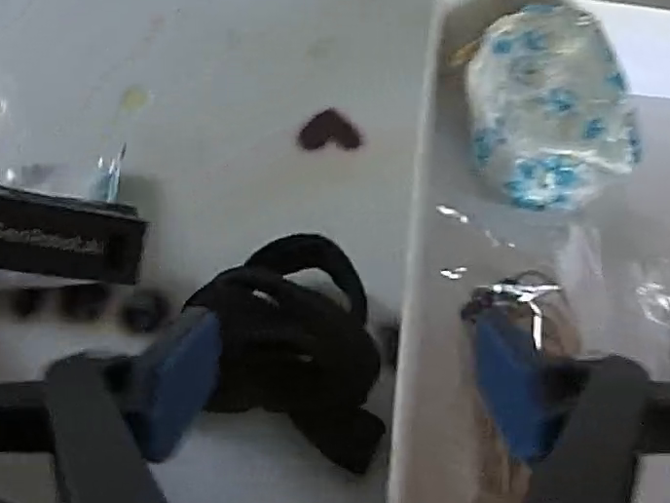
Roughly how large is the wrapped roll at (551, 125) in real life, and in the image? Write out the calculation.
Actual size ≈ 8.5 cm
Opposite edges: (520, 10), (575, 211)
Apparent size = √((575 − 520)² + (211 − 10)²) = 208 px
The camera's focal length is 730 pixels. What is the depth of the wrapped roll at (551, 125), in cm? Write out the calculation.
Distance from the camera = focal length × actual size / apparent size = 730 × 8.5 / 208 = 29.8 cm
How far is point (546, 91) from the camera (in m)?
0.274
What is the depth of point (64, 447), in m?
0.069
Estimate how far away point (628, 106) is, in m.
0.278
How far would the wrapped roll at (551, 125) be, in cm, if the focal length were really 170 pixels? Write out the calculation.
Distance from the camera = focal length × actual size / apparent size = 170 × 8.5 / 208 = 6.9 cm
